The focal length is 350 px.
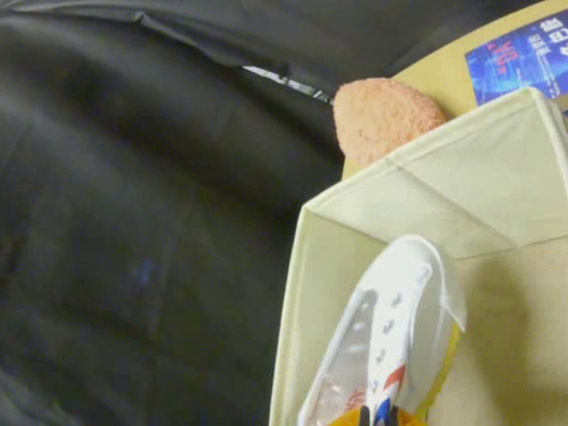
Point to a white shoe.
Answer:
[388,327]

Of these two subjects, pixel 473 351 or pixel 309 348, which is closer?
pixel 309 348

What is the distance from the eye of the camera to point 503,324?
223mm

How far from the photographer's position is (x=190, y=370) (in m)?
0.53

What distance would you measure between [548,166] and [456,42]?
50.5 centimetres

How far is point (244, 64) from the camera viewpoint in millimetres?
745

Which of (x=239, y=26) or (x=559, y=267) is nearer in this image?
(x=559, y=267)

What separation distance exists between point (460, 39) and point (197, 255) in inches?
24.63

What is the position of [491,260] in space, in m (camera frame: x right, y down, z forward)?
(0.175, 0.042, 0.261)

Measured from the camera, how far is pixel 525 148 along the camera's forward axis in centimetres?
14.3

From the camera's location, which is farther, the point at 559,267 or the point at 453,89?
the point at 453,89

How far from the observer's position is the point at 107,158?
0.57 metres

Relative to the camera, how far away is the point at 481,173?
174mm

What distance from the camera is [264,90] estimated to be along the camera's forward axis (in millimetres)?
749

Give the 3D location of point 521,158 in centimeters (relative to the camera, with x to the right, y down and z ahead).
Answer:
(11.8, -3.8, 15.1)

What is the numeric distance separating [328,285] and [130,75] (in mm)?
660

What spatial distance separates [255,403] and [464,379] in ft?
1.42

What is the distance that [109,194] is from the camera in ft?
1.84
